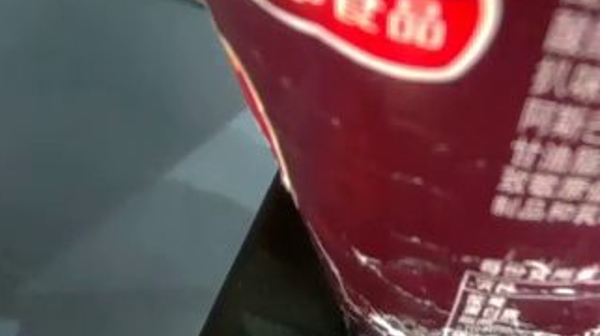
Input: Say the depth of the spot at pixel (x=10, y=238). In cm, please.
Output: Looks like 26.5 cm.
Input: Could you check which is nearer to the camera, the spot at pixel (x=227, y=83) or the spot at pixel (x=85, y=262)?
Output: Closer: the spot at pixel (x=85, y=262)
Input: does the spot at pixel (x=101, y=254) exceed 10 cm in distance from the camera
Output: Yes.
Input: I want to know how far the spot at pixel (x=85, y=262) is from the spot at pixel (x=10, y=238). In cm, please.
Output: Best guess: 3.0 cm.
